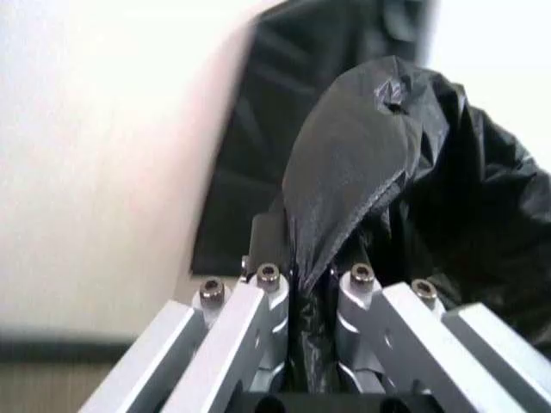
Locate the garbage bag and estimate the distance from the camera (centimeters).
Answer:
[362,163], 10.2 centimeters

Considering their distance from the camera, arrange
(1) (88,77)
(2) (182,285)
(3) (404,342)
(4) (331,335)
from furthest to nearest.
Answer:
(2) (182,285), (1) (88,77), (4) (331,335), (3) (404,342)

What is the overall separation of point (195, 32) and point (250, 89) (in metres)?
0.071

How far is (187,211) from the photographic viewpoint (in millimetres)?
367

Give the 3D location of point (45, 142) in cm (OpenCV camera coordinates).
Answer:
(-23.1, -5.1, 27.9)

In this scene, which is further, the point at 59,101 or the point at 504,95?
the point at 504,95

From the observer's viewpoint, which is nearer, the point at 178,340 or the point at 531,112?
the point at 178,340

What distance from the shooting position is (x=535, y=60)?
455 millimetres

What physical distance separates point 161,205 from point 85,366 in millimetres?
240

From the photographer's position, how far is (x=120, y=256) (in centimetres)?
35.7

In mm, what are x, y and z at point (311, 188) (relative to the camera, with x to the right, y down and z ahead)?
(14, -6, 106)

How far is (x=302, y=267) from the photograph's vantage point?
0.099 metres

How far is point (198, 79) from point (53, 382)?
388 millimetres

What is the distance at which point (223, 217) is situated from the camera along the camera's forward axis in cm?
35.3

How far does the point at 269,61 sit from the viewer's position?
0.991 ft

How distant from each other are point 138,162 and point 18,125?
0.106 meters

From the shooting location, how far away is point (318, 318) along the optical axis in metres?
0.097

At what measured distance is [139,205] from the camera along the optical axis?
33.9cm
